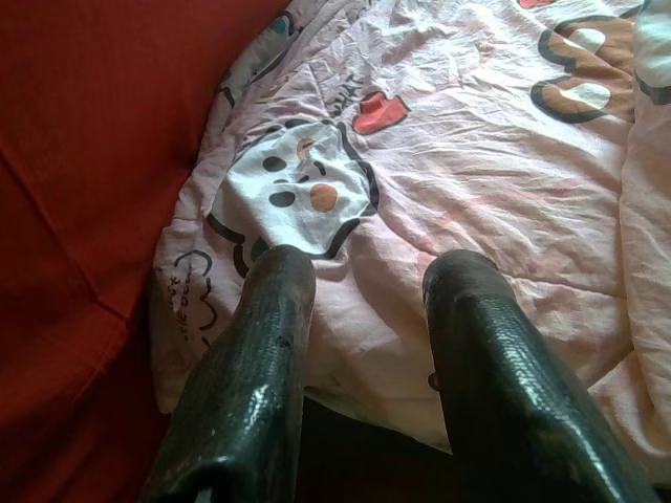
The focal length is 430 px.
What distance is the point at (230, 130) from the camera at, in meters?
I'd estimate 0.529 meters.
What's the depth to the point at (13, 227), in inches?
Roughly 10.7 inches.
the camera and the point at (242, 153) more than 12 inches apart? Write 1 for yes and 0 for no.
1
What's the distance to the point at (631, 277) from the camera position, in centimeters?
Roughly 24.6 centimeters.
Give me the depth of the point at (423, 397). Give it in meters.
0.314 meters from the camera.
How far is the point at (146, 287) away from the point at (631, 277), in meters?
I get 0.449 meters.
